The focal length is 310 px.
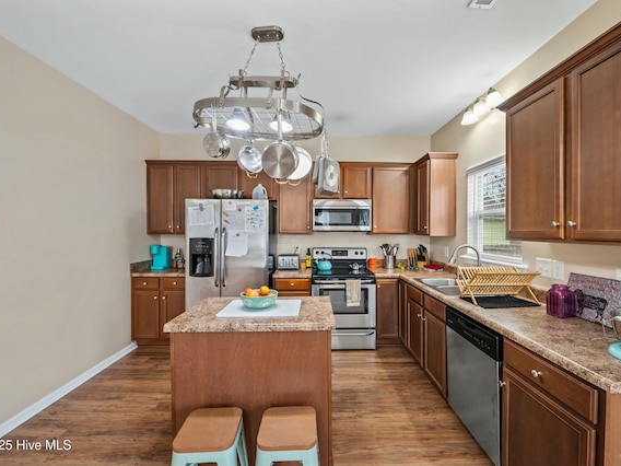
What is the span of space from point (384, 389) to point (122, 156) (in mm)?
3679

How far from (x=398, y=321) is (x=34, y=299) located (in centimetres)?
343

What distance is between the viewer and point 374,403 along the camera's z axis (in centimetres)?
249

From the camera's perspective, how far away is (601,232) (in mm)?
1342

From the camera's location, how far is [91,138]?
121 inches

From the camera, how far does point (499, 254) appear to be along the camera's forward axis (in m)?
2.79

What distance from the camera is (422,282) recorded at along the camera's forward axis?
3.07 m

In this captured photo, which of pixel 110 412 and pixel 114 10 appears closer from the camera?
pixel 114 10

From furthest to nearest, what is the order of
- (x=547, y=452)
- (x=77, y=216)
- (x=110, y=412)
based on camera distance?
(x=77, y=216) > (x=110, y=412) > (x=547, y=452)

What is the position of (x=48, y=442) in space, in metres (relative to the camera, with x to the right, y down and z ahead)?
(-1.76, 1.41, 2.14)

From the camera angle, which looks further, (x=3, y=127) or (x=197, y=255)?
(x=197, y=255)

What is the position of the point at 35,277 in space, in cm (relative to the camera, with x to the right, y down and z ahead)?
(-216, 35, 250)

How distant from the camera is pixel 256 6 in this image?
1.85m

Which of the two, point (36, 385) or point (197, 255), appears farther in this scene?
point (197, 255)

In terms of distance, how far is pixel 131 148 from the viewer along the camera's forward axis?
3.73m

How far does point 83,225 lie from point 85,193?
312 mm

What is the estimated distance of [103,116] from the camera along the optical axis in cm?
322

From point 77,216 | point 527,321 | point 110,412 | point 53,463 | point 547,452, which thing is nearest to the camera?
point 547,452

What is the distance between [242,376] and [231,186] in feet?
9.11

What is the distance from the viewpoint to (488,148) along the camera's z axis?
9.28 ft

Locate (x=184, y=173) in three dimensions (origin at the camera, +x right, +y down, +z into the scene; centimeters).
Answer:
(-162, -77, 401)

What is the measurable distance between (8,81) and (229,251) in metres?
2.17

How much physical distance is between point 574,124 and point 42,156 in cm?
364
